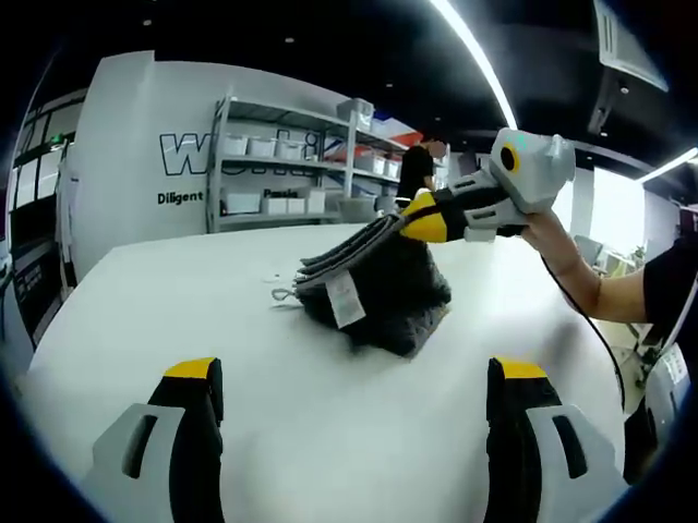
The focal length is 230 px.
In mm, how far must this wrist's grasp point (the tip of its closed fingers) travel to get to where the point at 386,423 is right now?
79

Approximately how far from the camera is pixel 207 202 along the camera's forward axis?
2.055 meters

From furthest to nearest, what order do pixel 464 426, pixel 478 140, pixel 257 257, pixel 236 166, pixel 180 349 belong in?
1. pixel 478 140
2. pixel 236 166
3. pixel 257 257
4. pixel 180 349
5. pixel 464 426

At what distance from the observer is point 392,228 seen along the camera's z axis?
22.1 centimetres

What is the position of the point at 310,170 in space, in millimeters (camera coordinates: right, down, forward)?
(-566, -1185, 2850)

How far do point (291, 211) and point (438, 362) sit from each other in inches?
98.44

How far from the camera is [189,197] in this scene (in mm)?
1898

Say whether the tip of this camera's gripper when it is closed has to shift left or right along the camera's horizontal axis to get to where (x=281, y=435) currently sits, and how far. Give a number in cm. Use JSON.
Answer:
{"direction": "left", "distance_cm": 4.7}

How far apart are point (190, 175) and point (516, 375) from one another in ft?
8.764

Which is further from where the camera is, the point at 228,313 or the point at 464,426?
the point at 228,313

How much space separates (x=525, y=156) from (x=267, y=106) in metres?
2.333

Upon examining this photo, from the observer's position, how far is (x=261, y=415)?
0.136 metres

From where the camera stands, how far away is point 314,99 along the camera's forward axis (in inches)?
103.87

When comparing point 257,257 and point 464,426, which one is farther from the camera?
point 257,257

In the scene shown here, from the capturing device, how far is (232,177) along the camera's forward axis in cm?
221.4

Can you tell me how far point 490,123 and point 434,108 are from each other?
4.684 feet

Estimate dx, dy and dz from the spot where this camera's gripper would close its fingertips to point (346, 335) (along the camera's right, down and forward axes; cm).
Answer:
(-0.6, 3.6, 13.5)

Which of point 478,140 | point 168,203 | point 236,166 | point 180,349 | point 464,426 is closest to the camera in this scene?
point 464,426

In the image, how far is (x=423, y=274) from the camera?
278 millimetres

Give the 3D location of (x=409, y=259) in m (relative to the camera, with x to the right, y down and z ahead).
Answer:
(0.066, -0.001, 0.266)

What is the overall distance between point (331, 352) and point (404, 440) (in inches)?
4.79

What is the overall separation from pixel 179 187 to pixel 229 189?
596 millimetres

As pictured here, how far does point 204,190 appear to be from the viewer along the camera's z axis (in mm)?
2002

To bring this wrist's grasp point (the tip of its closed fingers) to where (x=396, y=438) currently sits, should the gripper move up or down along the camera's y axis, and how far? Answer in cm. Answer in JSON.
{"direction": "down", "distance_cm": 7.7}

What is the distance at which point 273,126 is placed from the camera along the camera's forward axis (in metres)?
2.355

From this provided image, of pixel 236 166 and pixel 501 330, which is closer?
pixel 501 330

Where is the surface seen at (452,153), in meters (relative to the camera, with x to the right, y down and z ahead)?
(2.650, -2.884, 5.324)
